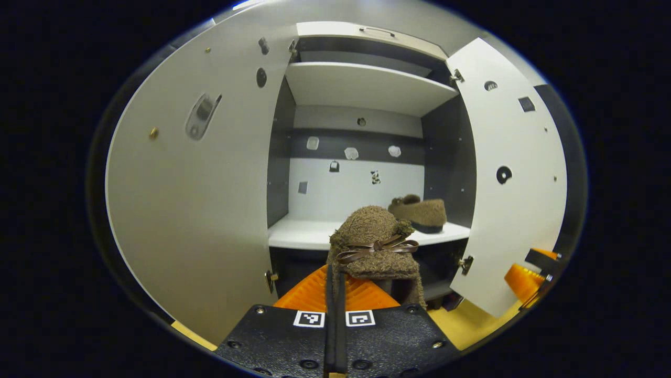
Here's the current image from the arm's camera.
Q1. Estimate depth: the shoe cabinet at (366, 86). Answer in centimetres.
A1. 38.1 centimetres.

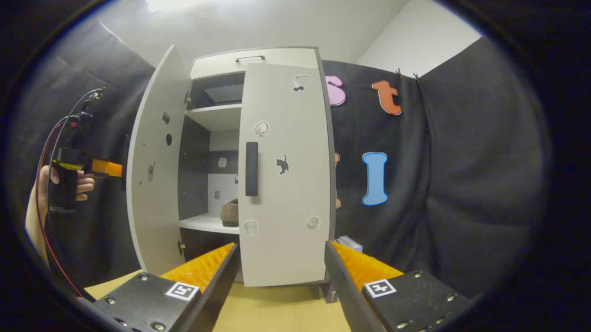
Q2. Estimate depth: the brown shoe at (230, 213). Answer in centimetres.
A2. 52.9 centimetres.

